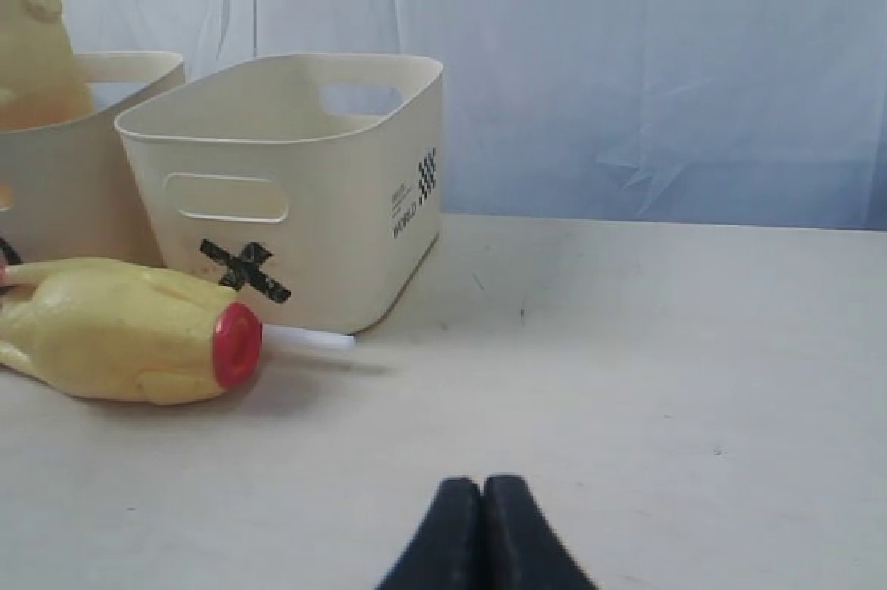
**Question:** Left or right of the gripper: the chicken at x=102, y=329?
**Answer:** Should be left.

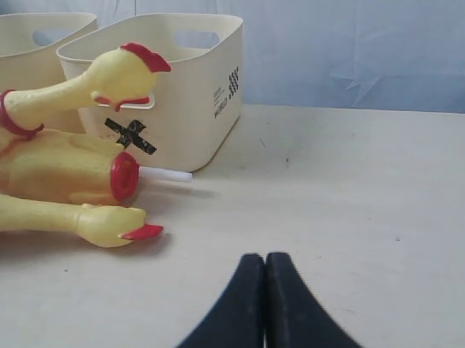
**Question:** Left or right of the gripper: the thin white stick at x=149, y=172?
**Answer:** Should be left.

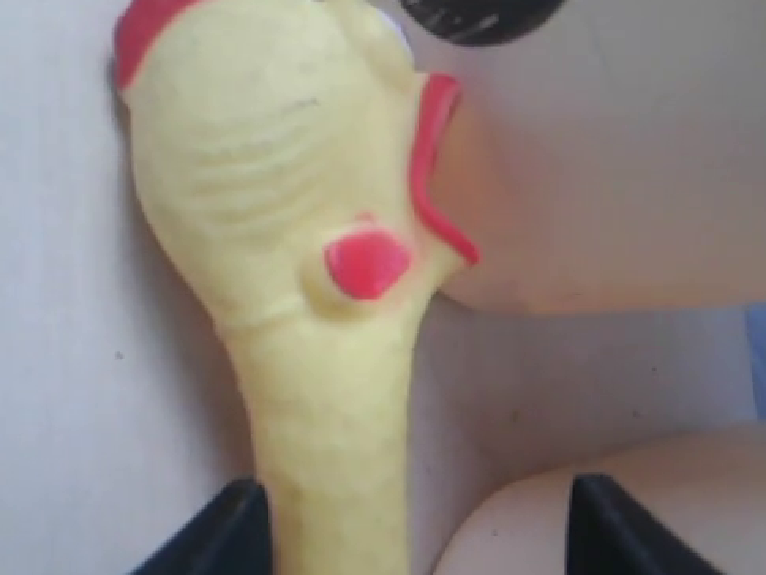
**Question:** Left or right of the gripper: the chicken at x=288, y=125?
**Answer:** Should be left.

